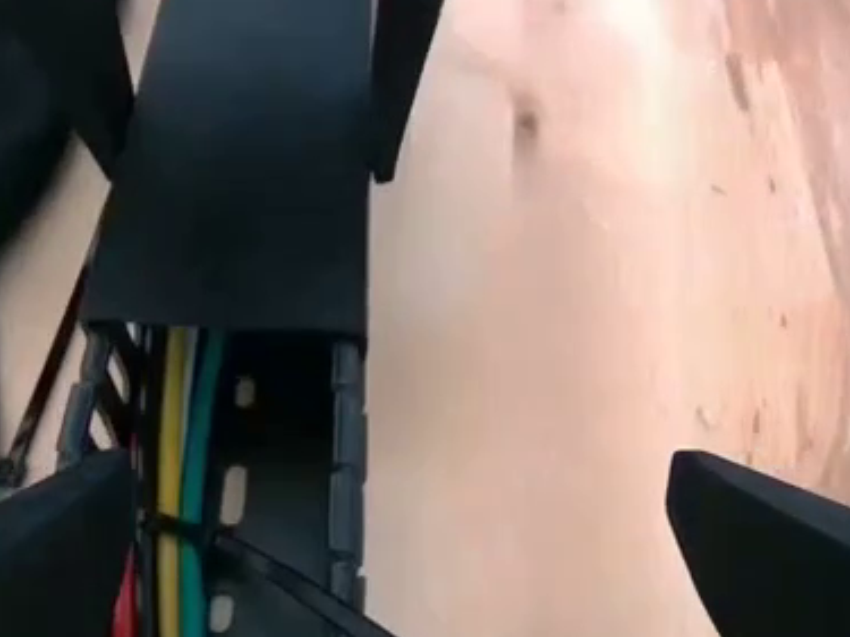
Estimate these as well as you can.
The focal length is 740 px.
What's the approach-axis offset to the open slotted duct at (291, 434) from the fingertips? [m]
About 0.048 m.
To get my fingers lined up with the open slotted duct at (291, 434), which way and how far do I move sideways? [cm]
2.2 cm to the left or so.
